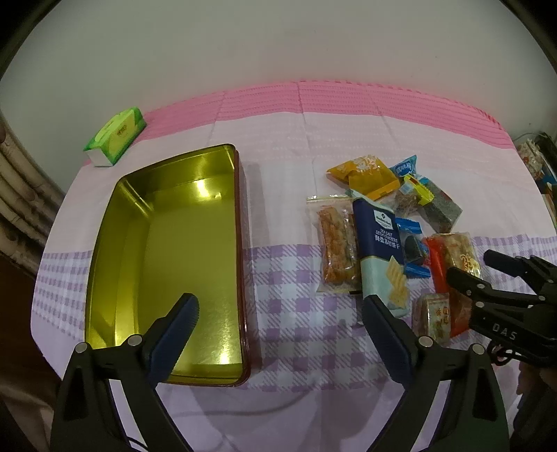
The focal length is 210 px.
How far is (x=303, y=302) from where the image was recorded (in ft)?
0.633

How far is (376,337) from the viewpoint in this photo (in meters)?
0.090

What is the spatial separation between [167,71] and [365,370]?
64.2 centimetres

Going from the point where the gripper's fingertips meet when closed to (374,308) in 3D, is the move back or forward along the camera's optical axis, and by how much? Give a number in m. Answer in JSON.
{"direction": "back", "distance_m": 0.034}

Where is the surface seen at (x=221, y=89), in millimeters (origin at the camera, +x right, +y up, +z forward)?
(-138, 349, 413)

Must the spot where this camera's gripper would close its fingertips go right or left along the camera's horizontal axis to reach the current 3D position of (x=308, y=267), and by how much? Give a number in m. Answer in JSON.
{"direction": "right", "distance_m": 0.029}

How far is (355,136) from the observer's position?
29.7 centimetres

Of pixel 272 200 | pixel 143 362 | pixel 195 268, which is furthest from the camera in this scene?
pixel 272 200

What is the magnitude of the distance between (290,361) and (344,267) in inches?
3.91

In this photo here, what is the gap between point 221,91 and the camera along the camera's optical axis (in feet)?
1.365

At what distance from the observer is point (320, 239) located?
0.216 metres

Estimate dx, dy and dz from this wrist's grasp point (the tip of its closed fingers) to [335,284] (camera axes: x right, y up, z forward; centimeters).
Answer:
(5.3, -1.1, 6.1)

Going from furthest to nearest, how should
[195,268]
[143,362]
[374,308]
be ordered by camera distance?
1. [195,268]
2. [374,308]
3. [143,362]

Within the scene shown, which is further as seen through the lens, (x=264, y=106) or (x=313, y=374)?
(x=264, y=106)

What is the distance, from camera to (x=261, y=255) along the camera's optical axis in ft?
0.721

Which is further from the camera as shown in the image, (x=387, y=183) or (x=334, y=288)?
(x=387, y=183)

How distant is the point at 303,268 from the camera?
209 mm

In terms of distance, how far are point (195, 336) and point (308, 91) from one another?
1.550 feet

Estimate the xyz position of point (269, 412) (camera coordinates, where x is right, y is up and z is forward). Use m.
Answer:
(-0.008, -0.162, 0.146)

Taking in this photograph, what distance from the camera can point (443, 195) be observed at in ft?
0.660

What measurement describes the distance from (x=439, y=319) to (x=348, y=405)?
4.56 inches

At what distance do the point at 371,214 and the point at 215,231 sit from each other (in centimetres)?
16.8

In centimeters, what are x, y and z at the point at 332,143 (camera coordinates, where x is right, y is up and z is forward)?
(8.0, 13.8, 29.3)

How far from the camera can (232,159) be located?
0.245 m

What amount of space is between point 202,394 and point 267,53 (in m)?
0.580

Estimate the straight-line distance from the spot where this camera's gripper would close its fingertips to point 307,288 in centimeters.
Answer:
7.5

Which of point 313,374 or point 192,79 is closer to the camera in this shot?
point 313,374
